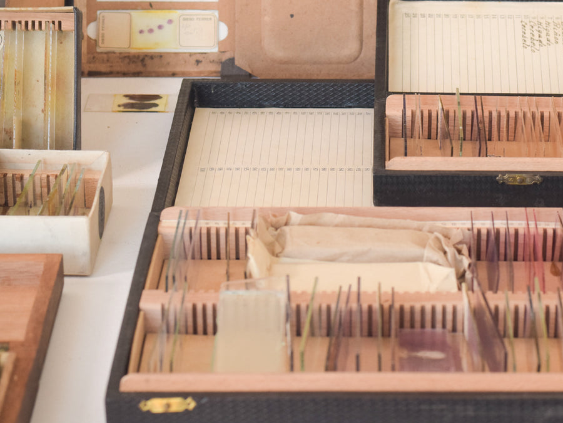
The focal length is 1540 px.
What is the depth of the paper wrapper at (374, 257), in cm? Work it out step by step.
Opposite edges: (247, 250), (469, 258)
True span ≈ 11.4 cm
Apparent span = √((469 - 247)² + (258 - 250)²) = 222 px
Distance = focal length × true span / apparent span = 1540 × 11.4 / 222 = 79.1 cm
